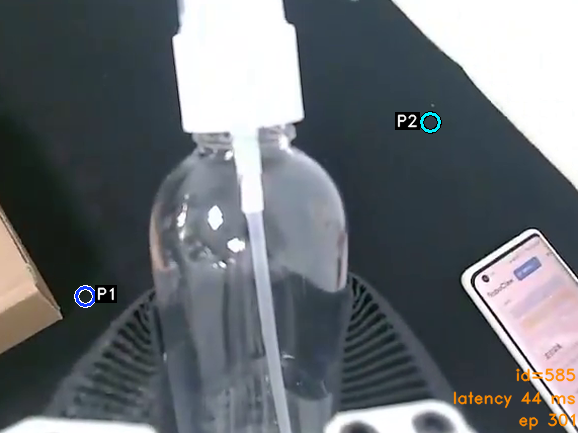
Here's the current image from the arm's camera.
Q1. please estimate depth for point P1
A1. 24.1 cm.

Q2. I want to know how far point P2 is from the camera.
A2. 33.7 cm.

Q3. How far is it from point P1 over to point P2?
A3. 25.6 cm.

